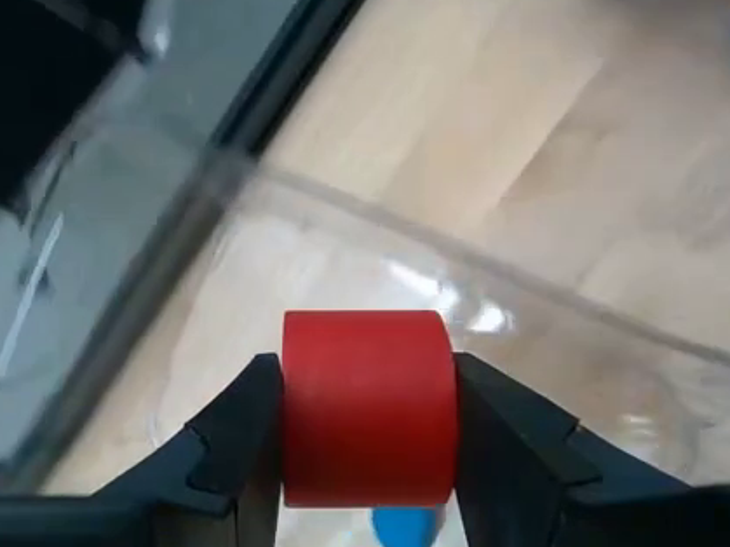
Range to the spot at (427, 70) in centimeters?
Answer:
27.2 centimeters
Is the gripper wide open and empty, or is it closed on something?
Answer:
The gripper is closed on something it is holding.
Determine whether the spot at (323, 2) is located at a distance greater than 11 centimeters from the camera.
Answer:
yep
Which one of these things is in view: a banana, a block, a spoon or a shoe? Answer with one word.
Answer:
Block
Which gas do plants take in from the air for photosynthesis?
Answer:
Carbon dioxide
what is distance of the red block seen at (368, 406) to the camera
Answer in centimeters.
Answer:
8.9 centimeters
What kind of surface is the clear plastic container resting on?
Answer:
The clear container is on a light wooden surface.
